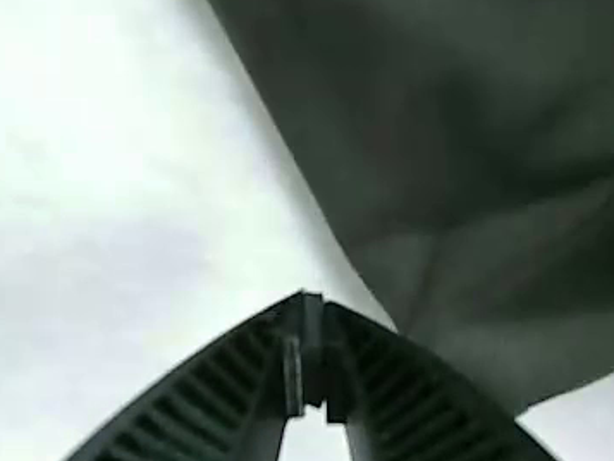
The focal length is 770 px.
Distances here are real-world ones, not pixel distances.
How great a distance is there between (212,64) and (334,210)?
1.55 inches

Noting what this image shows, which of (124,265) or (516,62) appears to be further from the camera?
(124,265)

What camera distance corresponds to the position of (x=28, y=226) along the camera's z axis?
0.175m

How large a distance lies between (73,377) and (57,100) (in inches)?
2.48

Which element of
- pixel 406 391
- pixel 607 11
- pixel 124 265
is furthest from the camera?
pixel 124 265

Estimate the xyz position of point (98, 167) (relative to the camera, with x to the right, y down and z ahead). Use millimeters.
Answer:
(-44, -13, 169)

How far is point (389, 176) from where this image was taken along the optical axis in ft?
0.521

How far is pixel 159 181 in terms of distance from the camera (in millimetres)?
169

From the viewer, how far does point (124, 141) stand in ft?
0.548

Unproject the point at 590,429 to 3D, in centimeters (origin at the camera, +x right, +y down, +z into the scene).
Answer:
(6.4, 4.5, 17.3)

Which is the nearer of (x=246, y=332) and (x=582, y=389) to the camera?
(x=246, y=332)

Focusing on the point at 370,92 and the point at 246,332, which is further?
the point at 370,92

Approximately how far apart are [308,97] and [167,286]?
53 mm

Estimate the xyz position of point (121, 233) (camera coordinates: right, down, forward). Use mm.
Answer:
(-40, 0, 173)

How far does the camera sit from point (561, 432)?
0.174 meters

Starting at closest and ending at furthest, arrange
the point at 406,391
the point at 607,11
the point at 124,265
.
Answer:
the point at 406,391 → the point at 607,11 → the point at 124,265

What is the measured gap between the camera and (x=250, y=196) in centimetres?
16.7

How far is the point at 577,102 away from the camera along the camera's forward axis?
0.489ft

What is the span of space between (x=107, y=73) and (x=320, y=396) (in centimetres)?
8.4

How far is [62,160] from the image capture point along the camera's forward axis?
17.0 cm

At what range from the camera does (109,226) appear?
0.173 meters
